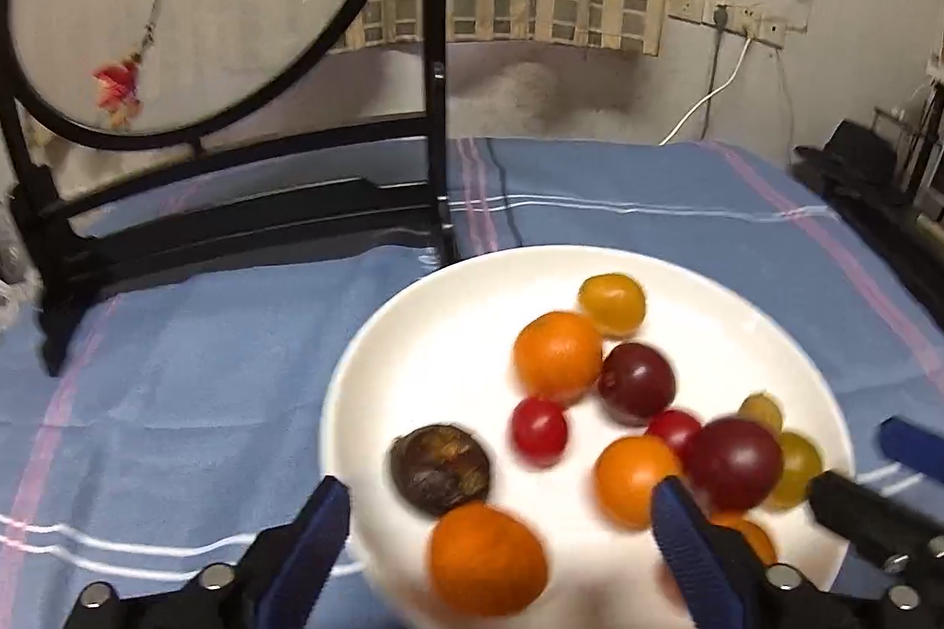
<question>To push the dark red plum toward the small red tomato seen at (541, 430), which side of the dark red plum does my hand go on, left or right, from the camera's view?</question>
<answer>Right.</answer>
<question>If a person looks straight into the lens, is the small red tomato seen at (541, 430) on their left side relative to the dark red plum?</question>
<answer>No.</answer>
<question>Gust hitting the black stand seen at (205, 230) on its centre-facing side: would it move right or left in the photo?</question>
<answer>Left.</answer>
